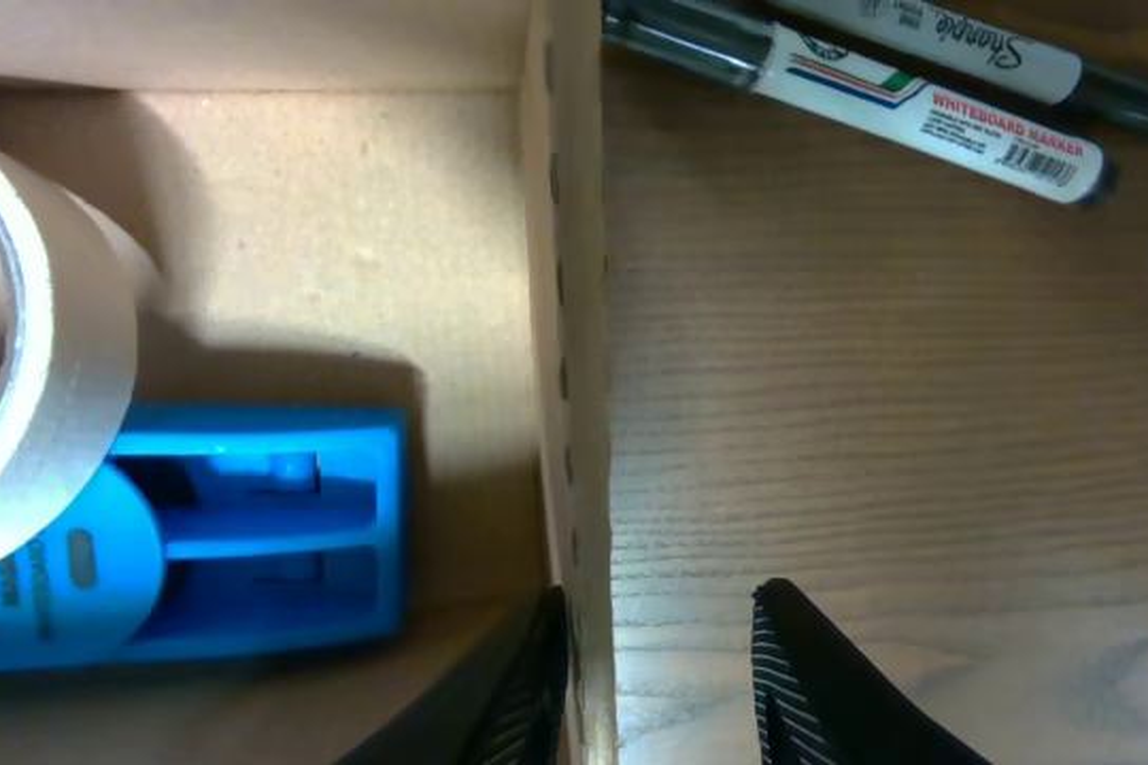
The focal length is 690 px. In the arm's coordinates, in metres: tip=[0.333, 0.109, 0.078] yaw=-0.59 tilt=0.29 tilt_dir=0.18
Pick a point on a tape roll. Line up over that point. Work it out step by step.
Tape roll: pixel (58, 400)
Spot straight below the gripper: (584, 436)
Error right in the picture ~ -0.092 m
Error up in the picture ~ 0.026 m
Picture right, in the arm's axes = (cos(yaw), sin(yaw)) = (cos(-0.59), sin(-0.59)) = (0.831, -0.556)
Picture up, in the arm's axes = (-sin(yaw), cos(yaw)) = (0.556, 0.831)
Move = error right * picture right + error up * picture up = -0.092 * (0.831, -0.556) + 0.026 * (0.556, 0.831) = (-0.062, 0.073) m
Goal = tip + move = (0.333, 0.109) + (-0.062, 0.073) = (0.271, 0.182) m
Distance to move = sqrt((-0.062)**2 + 0.073**2) = 0.096 m
Lined up before the move (within 0.02 m)? 0.096 >= 0.02, so no
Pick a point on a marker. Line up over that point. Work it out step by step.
Marker: pixel (730, 45)
Spot straight below the gripper: (584, 436)
Error right in the picture ~ 0.031 m
Error up in the picture ~ 0.093 m
Picture right, in the arm's axes = (cos(yaw), sin(yaw)) = (cos(-0.59), sin(-0.59)) = (0.831, -0.556)
Picture up, in the arm's axes = (-sin(yaw), cos(yaw)) = (0.556, 0.831)
Move = error right * picture right + error up * picture up = 0.031 * (0.831, -0.556) + 0.093 * (0.556, 0.831) = (0.077, 0.060) m
Goal = tip + move = (0.333, 0.109) + (0.077, 0.060) = (0.410, 0.169) m
Distance to move = sqrt(0.077**2 + 0.060**2) = 0.098 m
Lined up before the move (within 0.02 m)? 0.098 >= 0.02, so no
